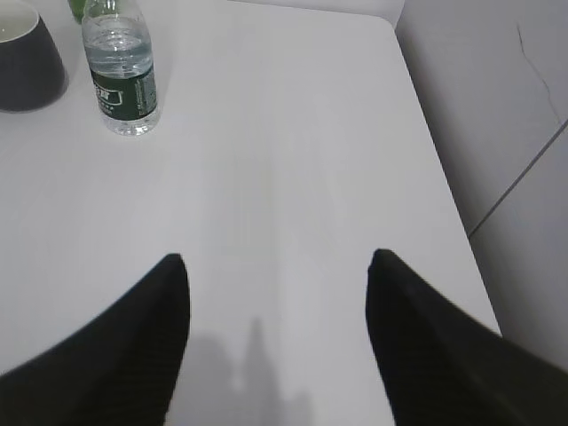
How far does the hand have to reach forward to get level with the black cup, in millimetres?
Around 338 millimetres forward.
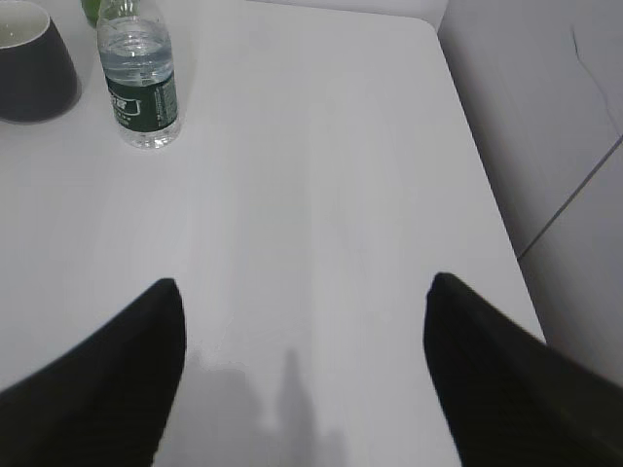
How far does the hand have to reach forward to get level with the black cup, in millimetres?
Around 335 millimetres forward.
